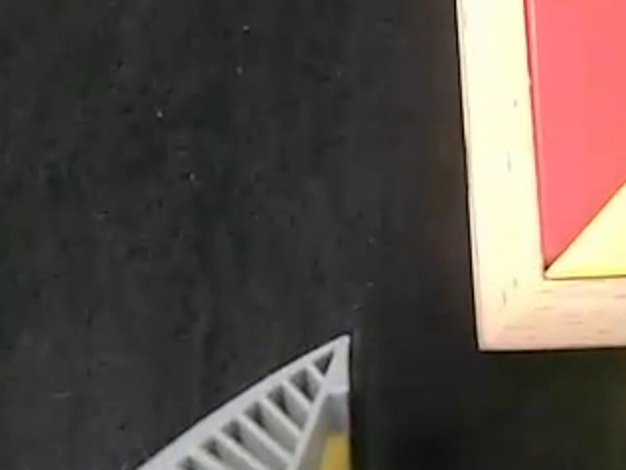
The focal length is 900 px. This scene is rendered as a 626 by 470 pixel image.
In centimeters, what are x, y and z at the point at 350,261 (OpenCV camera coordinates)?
(0.6, 0.4, 14.0)

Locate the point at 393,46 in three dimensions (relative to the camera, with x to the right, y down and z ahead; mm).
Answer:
(13, -30, 143)

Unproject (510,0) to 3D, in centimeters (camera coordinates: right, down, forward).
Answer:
(3.0, -3.6, 13.5)

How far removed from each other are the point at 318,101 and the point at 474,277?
3.7 centimetres

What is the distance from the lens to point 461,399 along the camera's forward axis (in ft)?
0.444

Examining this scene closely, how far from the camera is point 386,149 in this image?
0.141m

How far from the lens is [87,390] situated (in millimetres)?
143

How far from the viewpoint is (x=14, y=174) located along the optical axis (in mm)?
148

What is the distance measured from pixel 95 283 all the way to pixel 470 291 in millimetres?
58

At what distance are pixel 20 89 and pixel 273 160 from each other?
4.2 centimetres

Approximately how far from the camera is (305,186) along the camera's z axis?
0.142m

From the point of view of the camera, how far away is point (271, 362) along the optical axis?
0.139 metres

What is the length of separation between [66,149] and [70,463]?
0.048m

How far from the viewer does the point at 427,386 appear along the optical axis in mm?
136

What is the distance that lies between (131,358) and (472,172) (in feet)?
0.196

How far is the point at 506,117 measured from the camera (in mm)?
133

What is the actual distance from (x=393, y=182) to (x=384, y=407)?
0.114 ft

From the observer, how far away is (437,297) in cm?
13.8
